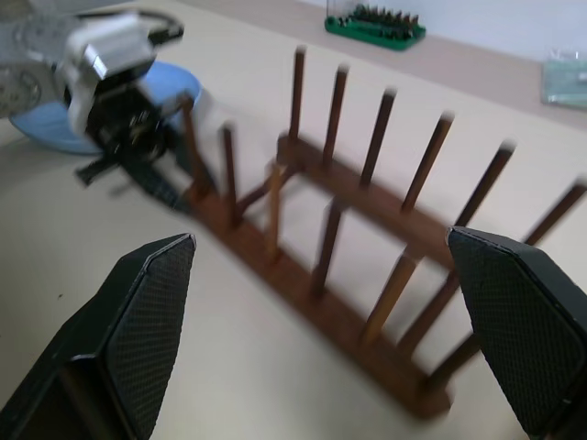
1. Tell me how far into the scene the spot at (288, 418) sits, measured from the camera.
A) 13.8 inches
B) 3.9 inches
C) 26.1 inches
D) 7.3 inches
D)
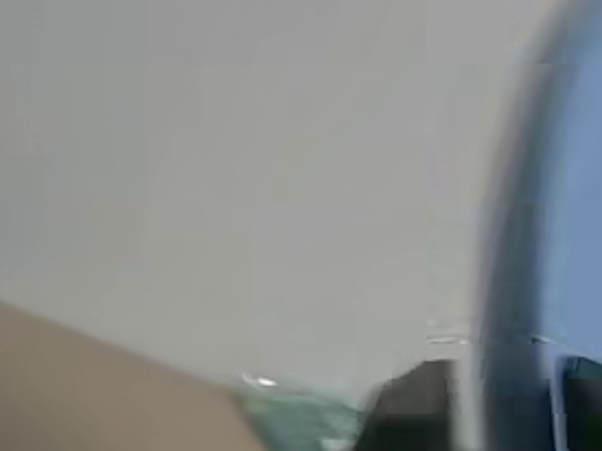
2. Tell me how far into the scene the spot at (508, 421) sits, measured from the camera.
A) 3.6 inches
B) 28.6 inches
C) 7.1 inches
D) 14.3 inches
A)
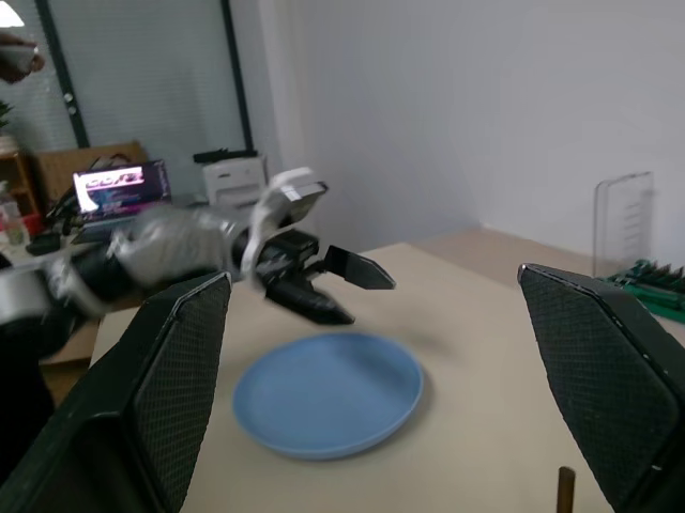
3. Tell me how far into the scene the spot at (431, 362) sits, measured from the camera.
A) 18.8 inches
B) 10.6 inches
A)
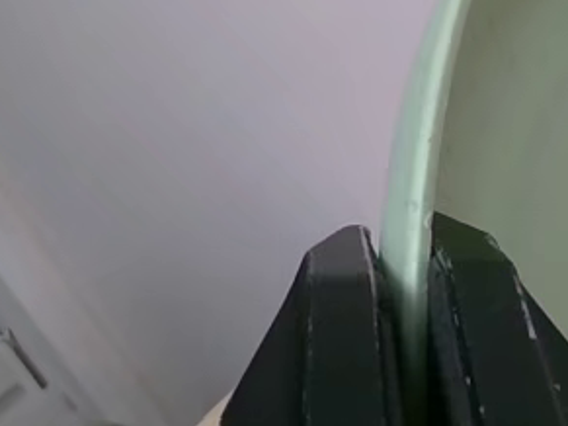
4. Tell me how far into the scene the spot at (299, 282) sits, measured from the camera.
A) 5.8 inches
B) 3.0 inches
B)
